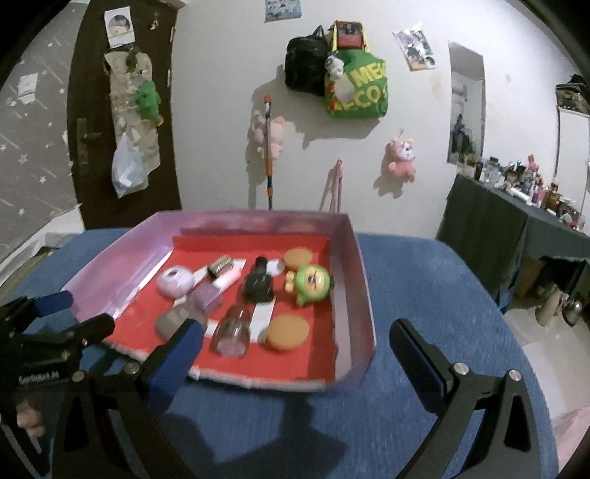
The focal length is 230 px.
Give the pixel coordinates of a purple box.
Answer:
(352, 295)

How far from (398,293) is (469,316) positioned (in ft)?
0.34

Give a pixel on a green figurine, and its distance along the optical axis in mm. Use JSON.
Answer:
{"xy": [312, 282], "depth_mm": 231}

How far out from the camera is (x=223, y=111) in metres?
1.09

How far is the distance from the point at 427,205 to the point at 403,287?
49.55 inches

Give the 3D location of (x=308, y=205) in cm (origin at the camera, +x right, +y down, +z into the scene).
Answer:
(7.6, -30.6, 135.6)

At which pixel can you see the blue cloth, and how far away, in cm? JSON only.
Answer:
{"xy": [443, 313], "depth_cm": 22.4}

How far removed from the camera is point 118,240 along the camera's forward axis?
248 mm

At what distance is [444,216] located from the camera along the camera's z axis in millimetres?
1266

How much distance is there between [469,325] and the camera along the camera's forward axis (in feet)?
0.66

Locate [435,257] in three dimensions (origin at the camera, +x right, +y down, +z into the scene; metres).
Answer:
(0.240, 0.002, 0.335)

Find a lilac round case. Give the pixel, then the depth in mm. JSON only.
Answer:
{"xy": [175, 282], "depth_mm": 245}

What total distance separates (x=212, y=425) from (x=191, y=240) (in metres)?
0.28

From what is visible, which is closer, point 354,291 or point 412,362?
point 412,362

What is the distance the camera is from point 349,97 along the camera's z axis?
34.34 inches

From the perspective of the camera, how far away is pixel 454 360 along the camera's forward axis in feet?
0.55

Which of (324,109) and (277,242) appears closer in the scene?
(277,242)

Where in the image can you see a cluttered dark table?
[516, 206]

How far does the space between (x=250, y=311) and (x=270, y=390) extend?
97 mm

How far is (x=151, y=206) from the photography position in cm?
112.2

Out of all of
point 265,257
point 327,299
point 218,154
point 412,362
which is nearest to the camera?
point 412,362

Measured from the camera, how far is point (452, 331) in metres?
0.20
